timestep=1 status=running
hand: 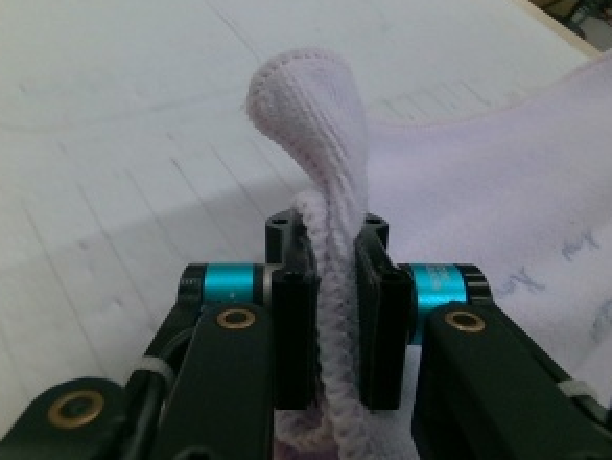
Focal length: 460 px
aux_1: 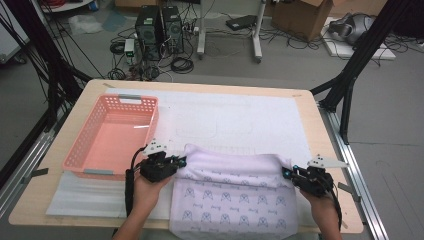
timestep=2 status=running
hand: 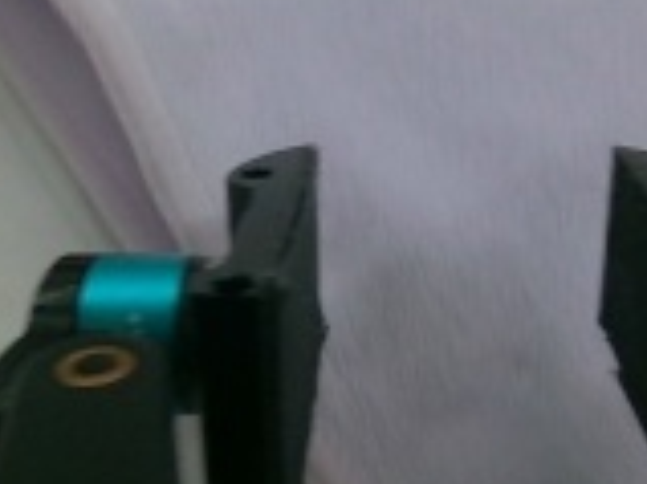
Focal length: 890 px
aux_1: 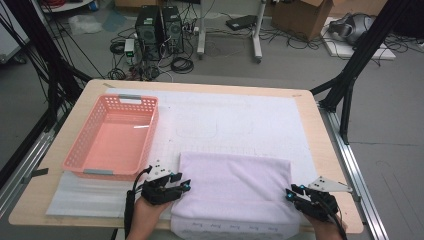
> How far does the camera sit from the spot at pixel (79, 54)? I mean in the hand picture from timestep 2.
4.8 inches
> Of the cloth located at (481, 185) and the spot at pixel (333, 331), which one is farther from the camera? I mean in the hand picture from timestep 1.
the cloth located at (481, 185)
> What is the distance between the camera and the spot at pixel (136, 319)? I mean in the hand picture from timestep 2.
3.0 inches
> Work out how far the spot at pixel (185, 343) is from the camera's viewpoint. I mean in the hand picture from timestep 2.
3.0 inches
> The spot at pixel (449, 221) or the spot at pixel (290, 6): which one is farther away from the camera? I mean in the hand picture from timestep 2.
the spot at pixel (290, 6)
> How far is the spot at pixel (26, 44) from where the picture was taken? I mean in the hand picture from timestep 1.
7.9 inches
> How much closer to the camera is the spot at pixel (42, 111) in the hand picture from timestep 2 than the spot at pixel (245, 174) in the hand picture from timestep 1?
2.8 inches
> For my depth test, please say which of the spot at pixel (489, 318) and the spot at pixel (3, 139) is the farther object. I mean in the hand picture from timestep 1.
the spot at pixel (3, 139)
